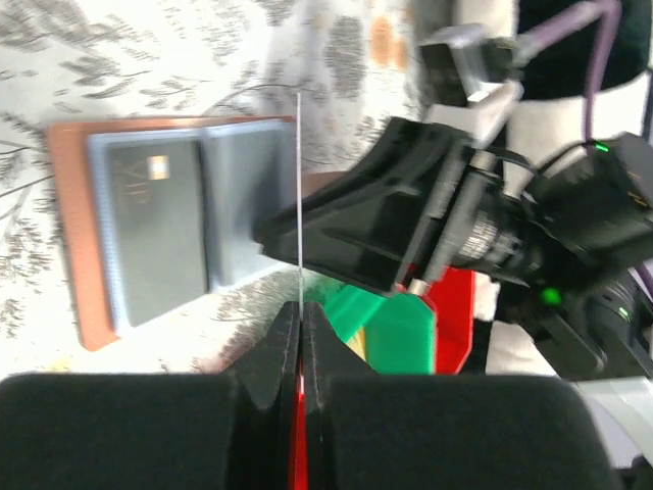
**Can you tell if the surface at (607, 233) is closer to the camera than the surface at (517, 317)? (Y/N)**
Y

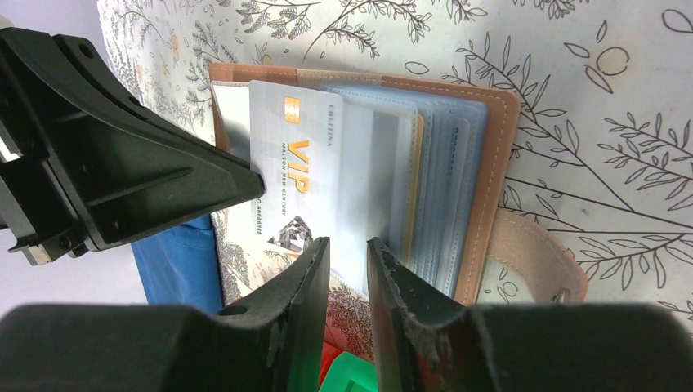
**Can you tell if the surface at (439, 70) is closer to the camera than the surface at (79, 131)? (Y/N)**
Y

